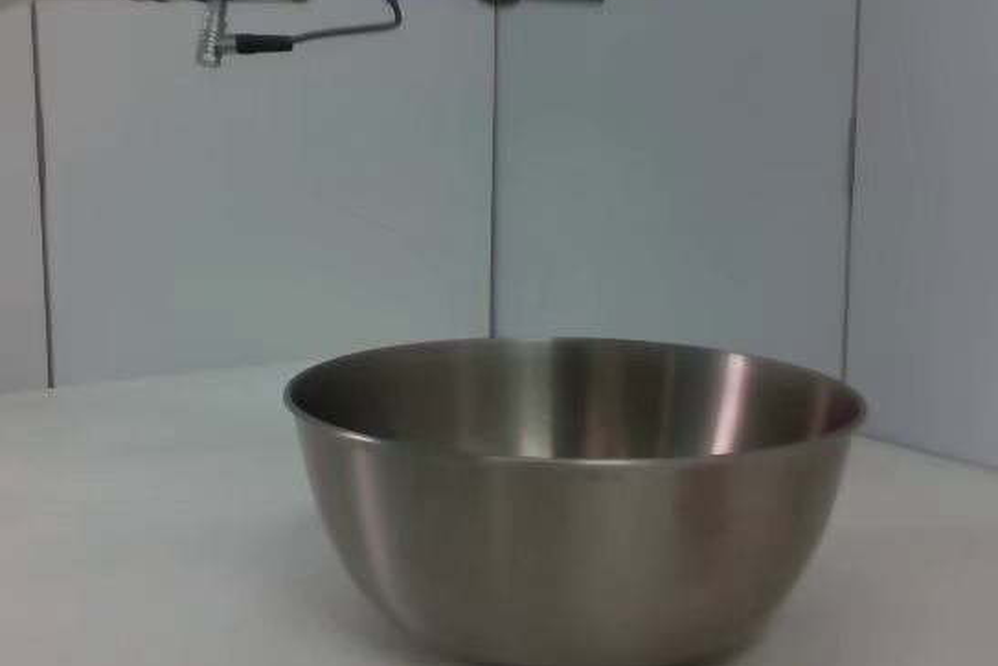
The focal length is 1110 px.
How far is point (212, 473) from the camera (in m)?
0.63
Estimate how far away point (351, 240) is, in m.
0.94
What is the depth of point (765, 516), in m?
0.36
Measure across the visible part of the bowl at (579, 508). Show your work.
Actual span ≈ 18.0 cm
Edge pixels: (314, 494), (828, 518)
Span in pixels = √((828 − 314)² + (518 − 494)²) = 515 px
